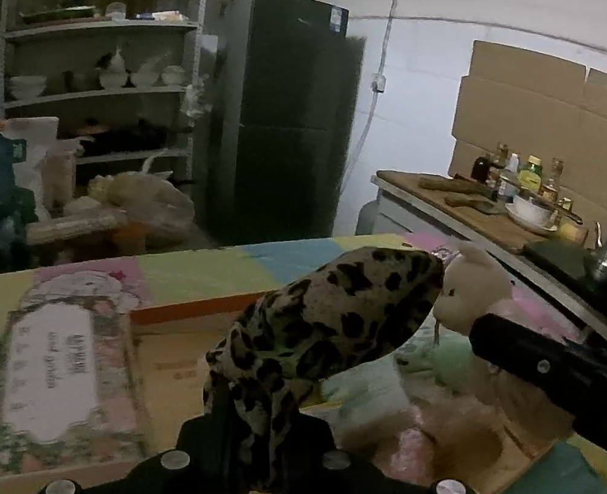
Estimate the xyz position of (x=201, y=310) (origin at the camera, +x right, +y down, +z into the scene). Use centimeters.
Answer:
(-7.9, 4.9, 27.8)

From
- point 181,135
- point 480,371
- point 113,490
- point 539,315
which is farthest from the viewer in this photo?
point 181,135

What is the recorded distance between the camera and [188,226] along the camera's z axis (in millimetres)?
1021

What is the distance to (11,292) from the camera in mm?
289

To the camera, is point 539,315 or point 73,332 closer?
point 73,332

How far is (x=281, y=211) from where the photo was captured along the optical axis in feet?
6.92

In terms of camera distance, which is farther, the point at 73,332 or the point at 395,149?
the point at 395,149

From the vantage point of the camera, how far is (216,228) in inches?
82.11

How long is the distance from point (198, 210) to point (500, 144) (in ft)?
5.40

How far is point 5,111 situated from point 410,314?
191.4 centimetres

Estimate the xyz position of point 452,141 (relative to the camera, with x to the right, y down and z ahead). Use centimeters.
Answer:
(69.6, -50.0, 159.5)

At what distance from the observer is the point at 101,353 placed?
7.01 inches

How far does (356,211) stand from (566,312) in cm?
156.4

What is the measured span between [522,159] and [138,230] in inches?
54.88

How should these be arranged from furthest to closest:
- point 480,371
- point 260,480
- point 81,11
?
1. point 81,11
2. point 480,371
3. point 260,480

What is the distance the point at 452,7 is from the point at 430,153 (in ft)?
2.50

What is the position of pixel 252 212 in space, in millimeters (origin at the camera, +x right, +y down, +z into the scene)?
(-272, -186, 2005)

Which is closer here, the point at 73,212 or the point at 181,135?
the point at 73,212

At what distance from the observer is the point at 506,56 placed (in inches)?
48.94

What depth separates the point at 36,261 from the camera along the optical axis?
0.75 m

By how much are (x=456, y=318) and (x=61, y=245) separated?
90.5 cm

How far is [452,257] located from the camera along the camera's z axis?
19.7 cm

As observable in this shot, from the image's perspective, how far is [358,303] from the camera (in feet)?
0.31
